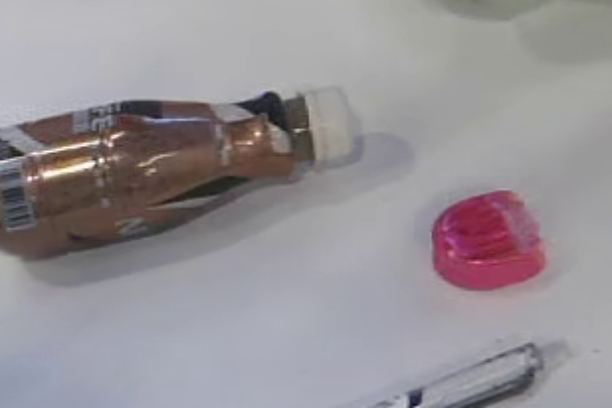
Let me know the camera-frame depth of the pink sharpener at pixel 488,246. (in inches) 15.0
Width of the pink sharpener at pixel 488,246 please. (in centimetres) 4.0
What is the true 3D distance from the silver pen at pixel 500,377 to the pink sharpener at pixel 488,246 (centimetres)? 5.5
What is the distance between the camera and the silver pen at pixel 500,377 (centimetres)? 35.6
